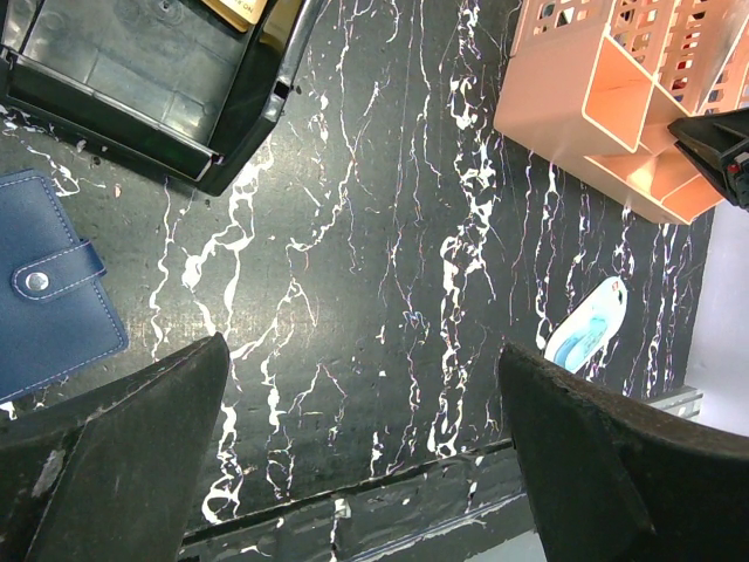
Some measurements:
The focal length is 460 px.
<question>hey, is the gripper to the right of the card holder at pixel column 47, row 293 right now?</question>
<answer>yes</answer>
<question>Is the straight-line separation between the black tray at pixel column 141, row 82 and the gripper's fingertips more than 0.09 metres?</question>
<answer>yes</answer>
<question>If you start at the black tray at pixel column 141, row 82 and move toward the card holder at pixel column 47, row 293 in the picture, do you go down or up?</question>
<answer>down</answer>
